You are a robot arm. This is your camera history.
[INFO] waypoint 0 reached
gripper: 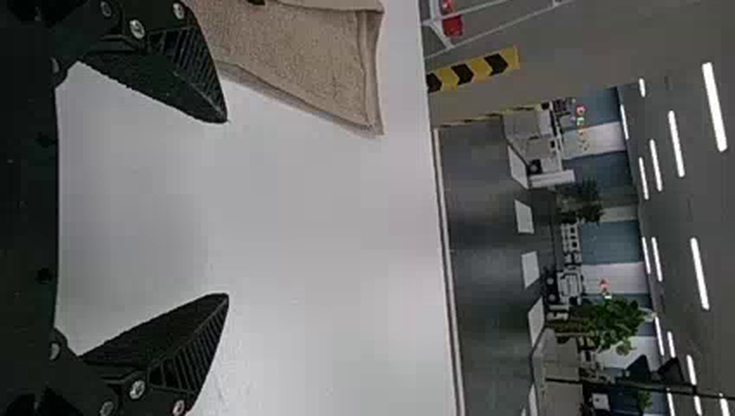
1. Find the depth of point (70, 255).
6.8 inches.
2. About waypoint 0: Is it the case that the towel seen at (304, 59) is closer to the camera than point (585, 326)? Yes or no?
Yes.
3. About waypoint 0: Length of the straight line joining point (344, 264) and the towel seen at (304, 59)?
7.4 inches.
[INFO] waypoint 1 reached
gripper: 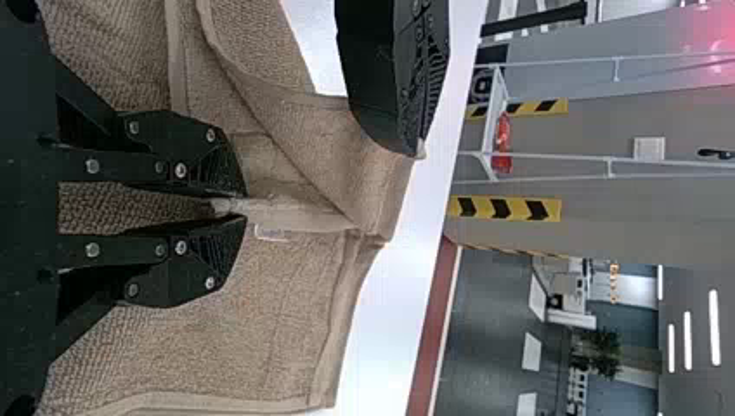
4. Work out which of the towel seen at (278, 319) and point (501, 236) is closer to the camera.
The towel seen at (278, 319).
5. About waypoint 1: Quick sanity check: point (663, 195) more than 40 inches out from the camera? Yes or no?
Yes.
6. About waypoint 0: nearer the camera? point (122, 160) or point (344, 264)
Point (122, 160).
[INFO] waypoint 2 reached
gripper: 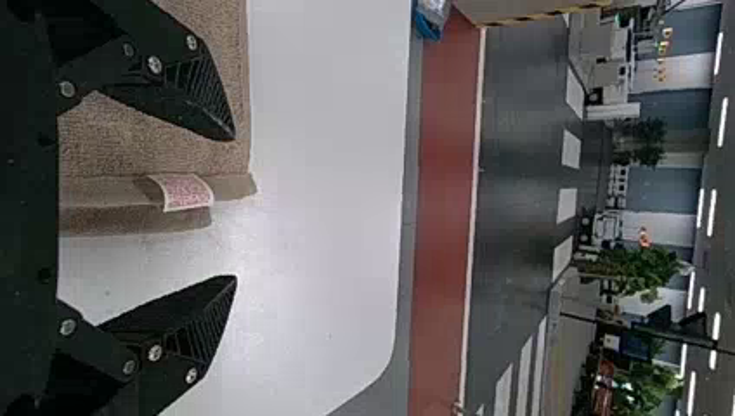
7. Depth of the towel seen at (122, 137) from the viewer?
7.1 inches.
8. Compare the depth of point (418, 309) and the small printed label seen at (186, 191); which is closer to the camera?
The small printed label seen at (186, 191).
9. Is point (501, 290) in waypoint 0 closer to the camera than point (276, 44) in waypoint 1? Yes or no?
No.
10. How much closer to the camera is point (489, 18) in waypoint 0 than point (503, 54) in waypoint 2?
42.7 inches.
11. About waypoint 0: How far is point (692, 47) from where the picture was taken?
78.4 inches.
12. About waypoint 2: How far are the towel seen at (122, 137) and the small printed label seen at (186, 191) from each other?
1.5 inches.
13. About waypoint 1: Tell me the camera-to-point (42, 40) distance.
4.1 inches.
